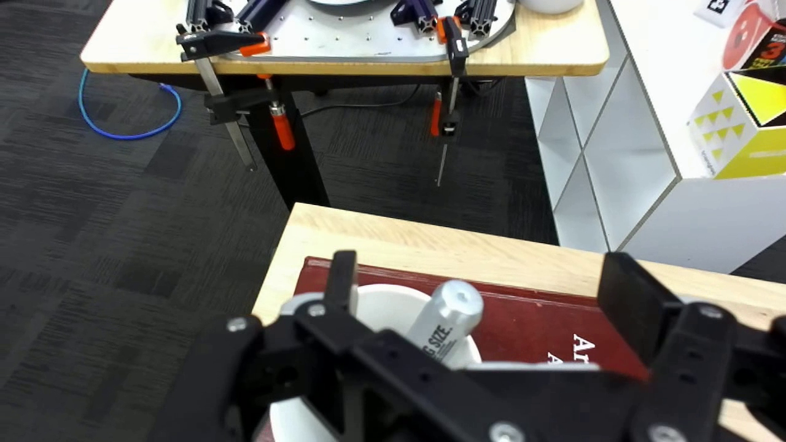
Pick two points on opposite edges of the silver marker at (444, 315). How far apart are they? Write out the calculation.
Physical size ~ 2.0 cm
Edges: (427, 303), (470, 333)
Size in pixels = sqrt((470 - 427)**2 + (333 - 303)**2) = 52 px
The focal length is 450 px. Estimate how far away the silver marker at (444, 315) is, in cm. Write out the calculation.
Distance = focal length * physical size / size in pixels = 450 * 2.0 / 52 = 17.3 cm
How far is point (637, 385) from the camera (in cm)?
9.0
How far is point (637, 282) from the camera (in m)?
0.14
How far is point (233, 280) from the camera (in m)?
1.31
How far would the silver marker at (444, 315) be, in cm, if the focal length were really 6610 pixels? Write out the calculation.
Distance = focal length * physical size / size in pixels = 6610 * 2.0 / 52 = 254.2 cm
